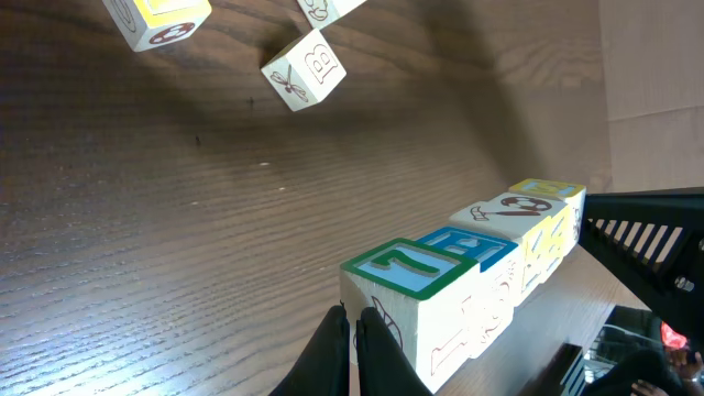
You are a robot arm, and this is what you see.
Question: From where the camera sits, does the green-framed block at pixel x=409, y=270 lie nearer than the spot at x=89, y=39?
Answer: yes

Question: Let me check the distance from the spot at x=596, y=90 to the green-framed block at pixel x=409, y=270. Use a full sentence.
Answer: Between the spot at x=596, y=90 and the green-framed block at pixel x=409, y=270, the distance is 79.6 cm.

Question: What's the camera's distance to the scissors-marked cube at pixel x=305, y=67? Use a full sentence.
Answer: The estimated depth of the scissors-marked cube at pixel x=305, y=67 from the camera is 18.8 cm.

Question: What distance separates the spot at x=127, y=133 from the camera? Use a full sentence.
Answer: Along the camera's viewing axis, the spot at x=127, y=133 is 15.8 cm out.

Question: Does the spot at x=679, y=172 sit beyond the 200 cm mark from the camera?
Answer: no

